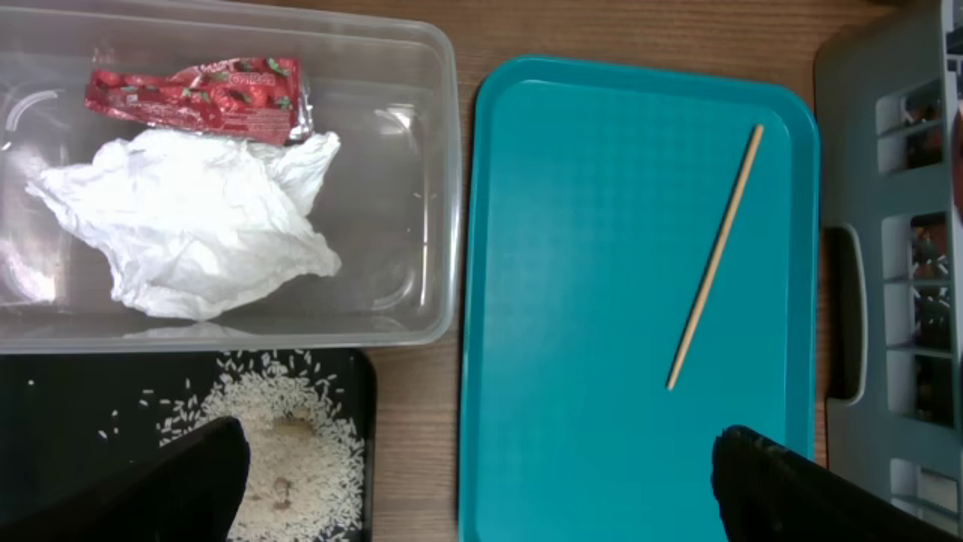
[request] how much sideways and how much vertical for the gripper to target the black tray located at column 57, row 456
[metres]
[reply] 0.29 m to the left / 0.19 m down
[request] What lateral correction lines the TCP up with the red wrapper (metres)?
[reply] 0.16 m to the left
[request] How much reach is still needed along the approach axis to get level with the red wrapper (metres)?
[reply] 0.27 m
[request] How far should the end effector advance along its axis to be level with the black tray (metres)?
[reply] 0.17 m
